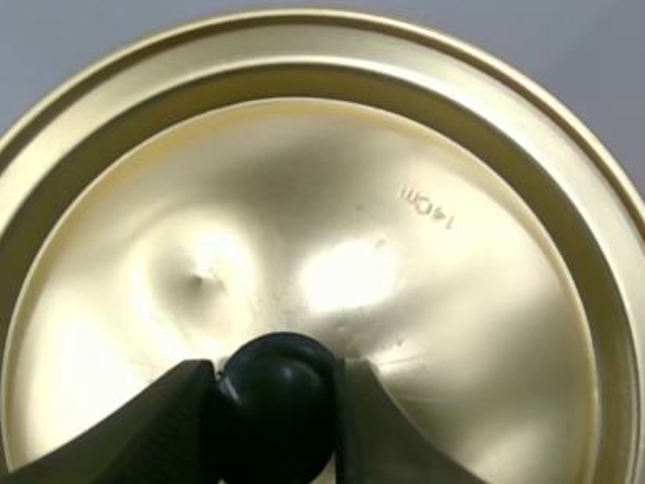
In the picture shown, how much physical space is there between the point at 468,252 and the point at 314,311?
0.040 metres

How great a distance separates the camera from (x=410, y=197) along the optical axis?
0.154 m

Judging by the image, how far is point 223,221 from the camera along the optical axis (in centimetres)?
15.5

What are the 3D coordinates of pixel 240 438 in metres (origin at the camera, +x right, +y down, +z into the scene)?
(-0.015, 0.036, 0.116)

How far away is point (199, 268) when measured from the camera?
0.504 ft

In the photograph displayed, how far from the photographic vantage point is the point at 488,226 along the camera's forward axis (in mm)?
151

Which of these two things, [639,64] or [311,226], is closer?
[311,226]

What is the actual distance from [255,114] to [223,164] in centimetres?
1.5

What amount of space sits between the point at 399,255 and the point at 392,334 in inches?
0.75

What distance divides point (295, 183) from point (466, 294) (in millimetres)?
50

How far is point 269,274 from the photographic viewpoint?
153 millimetres

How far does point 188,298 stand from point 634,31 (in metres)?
0.295

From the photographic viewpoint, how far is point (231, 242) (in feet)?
0.507

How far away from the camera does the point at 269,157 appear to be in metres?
0.157

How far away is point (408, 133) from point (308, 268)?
42 millimetres

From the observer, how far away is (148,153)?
0.159 meters

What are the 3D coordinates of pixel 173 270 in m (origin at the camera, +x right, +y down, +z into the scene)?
(-0.036, 0.007, 0.154)

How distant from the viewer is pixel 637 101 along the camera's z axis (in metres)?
0.381

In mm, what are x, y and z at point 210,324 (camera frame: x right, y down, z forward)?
(-27, 20, 151)
